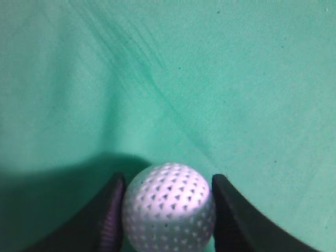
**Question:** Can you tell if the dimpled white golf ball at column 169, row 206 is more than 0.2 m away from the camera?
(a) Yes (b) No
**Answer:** b

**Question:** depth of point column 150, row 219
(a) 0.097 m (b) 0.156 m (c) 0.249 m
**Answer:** a

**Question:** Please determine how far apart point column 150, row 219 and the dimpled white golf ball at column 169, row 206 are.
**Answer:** 0.008 m

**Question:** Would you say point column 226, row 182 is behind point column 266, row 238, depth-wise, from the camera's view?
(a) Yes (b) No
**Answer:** a

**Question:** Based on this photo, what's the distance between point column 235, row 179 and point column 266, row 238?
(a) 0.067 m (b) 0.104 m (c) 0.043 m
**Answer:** a

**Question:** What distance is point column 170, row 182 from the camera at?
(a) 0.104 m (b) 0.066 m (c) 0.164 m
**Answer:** a

